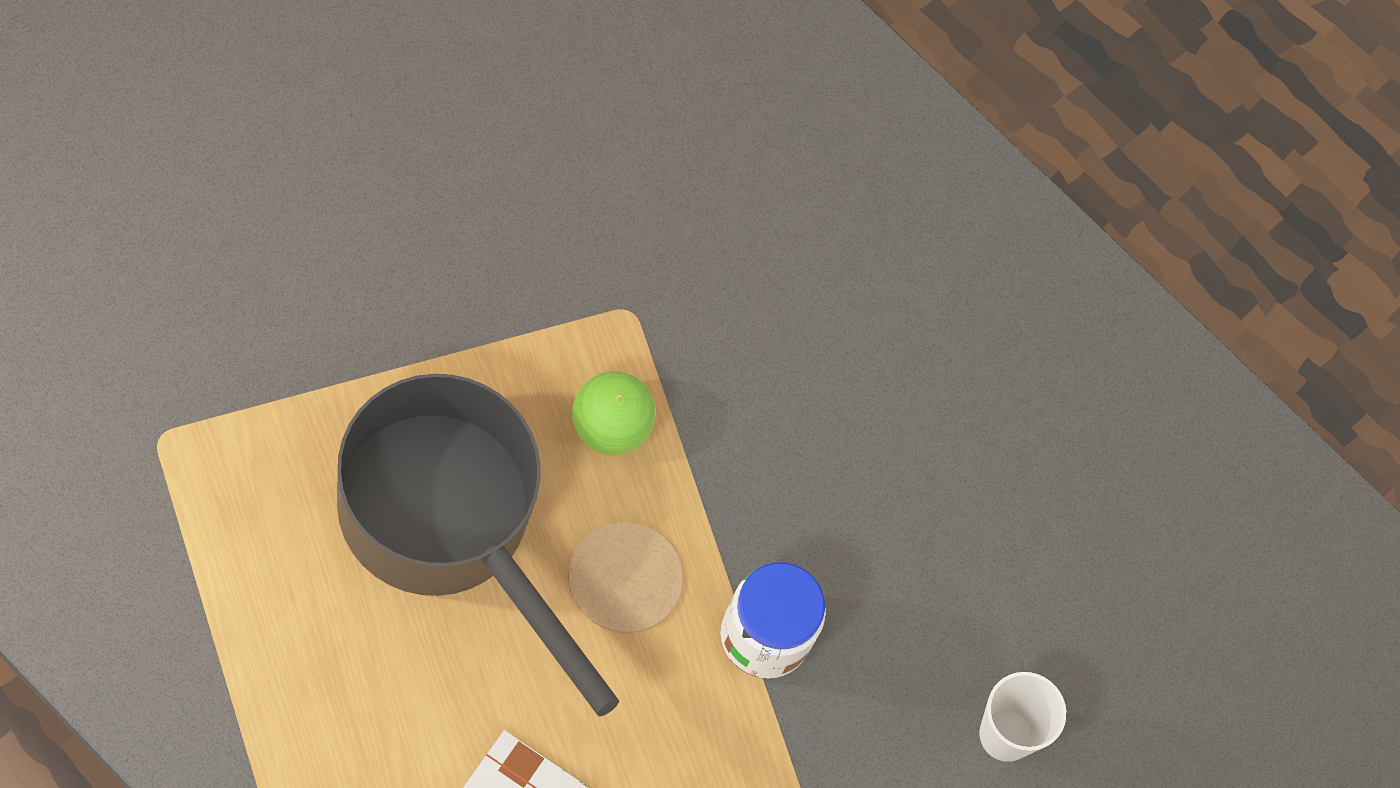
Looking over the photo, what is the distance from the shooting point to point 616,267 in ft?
10.162

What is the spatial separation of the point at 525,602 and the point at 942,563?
39.5cm

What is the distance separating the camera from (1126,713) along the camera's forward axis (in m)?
3.018

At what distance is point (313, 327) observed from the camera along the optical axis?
3042mm

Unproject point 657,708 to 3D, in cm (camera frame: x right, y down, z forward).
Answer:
(-3.6, 26.8, 296.5)

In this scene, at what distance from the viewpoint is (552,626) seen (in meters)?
2.863

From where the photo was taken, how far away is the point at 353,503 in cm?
298.8

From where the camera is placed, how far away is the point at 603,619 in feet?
9.781

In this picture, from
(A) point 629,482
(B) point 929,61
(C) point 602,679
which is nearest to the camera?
(C) point 602,679

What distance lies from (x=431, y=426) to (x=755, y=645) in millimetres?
351

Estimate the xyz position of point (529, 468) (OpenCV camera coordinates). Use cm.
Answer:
(-14.5, 6.3, 296.7)

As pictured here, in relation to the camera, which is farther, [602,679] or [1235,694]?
[1235,694]

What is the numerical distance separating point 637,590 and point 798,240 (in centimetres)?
36.4

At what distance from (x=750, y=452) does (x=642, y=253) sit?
20.7 centimetres

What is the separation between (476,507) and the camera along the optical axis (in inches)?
118.13

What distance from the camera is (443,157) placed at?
311.2 cm

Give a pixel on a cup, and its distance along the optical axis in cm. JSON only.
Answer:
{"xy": [1022, 716], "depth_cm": 300.1}

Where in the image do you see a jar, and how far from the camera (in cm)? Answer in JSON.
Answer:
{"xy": [773, 620], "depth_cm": 290.0}
